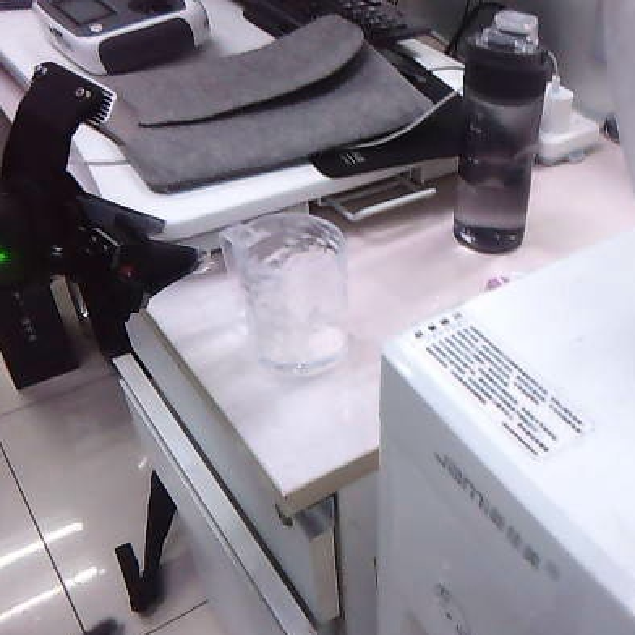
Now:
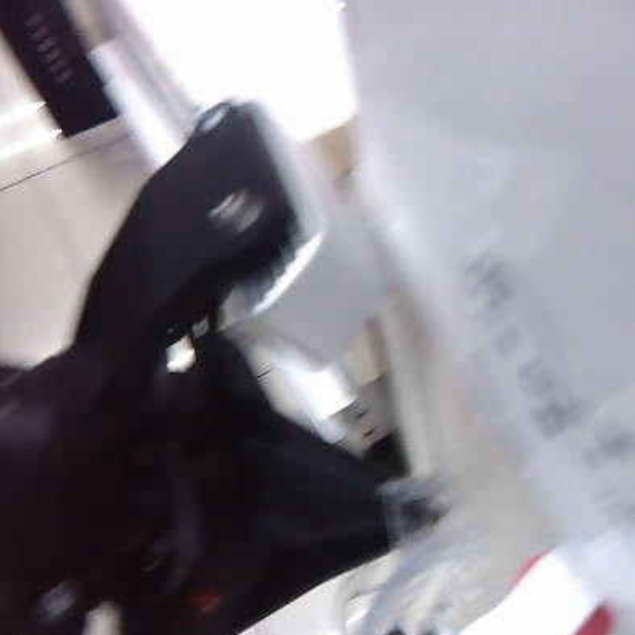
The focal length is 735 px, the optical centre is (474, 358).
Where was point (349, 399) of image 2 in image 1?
[312, 633]
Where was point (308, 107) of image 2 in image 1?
[320, 454]
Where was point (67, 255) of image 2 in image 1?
[14, 496]
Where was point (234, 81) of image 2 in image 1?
[275, 437]
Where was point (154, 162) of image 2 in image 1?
[160, 446]
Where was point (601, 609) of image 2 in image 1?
out of view
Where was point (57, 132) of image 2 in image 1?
[15, 381]
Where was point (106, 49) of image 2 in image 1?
[124, 356]
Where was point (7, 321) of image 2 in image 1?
out of view
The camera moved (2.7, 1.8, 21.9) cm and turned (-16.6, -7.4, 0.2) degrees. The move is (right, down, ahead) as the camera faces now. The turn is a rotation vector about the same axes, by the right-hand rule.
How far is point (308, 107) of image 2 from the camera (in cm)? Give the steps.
Same point in image 1: (320, 454)
Lens distortion: small
With the camera's turn undone = (320, 454) rotated by (16.6, 7.4, -0.2) degrees = (417, 240)
Disparity in y = 240 - 107 = 133 px
Pixels from centre = 240 - 358 = -118 px
Depth = (focal length * move down - pixels from centre * move ahead) / disparity = (735 * 1.8 - (-118) * 21.9) / 133 = (1323 - (-2584.2)) / 133 = 3907.2 / 133 = 29.4 cm
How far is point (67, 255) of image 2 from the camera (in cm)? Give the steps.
Same point in image 1: (14, 496)
Lens distortion: small
With the camera's turn undone = (14, 496) rotated by (16.6, 7.4, -0.2) degrees = (142, 280)
Disparity in x = 142 - 67 = 75 px
Pixels from centre = 142 - 474 = -332 px
Depth = (focal length * move right - pixels from centre * move ahead) / disparity = (735 * 2.7 - (-332) * 21.9) / 75 = (1984.5 - (-7270.8)) / 75 = 9255.3 / 75 = 123.4 cm
